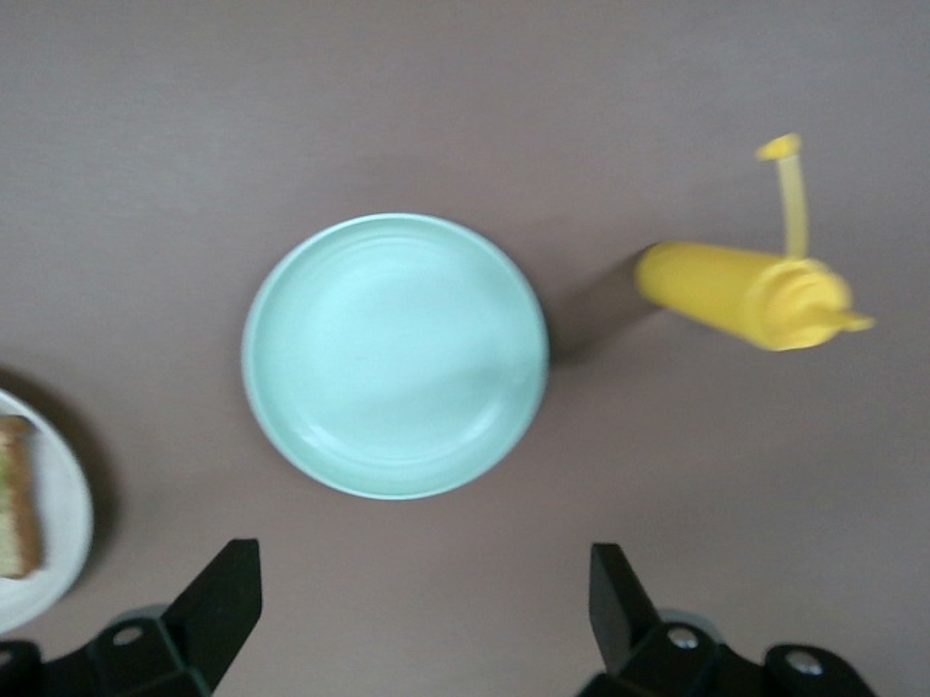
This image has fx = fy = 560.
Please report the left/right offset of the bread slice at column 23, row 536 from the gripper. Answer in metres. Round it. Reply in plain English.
Measured left/right from the fingertips, the bread slice at column 23, row 536 sits 0.29 m to the left.
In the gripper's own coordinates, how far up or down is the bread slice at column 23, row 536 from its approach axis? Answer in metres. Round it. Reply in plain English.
For the arm to point straight at the bread slice at column 23, row 536, its up/down shift in the end effector's frame is 0.09 m down.
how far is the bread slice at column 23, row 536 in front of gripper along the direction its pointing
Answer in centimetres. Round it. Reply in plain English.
The along-axis distance from the fingertips to the bread slice at column 23, row 536 works out to 21 cm.
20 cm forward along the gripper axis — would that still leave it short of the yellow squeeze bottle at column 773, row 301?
no
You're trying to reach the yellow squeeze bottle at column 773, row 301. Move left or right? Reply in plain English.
Relative to the end effector, the yellow squeeze bottle at column 773, row 301 falls on the right.
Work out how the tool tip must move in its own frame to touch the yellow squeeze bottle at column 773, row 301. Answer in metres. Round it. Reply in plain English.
In the end effector's own frame, reaching the yellow squeeze bottle at column 773, row 301 takes a move of 0.16 m to the right, 0.07 m up and 0.12 m forward.
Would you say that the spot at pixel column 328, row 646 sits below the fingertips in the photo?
Yes.
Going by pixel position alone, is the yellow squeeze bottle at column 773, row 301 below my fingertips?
No.
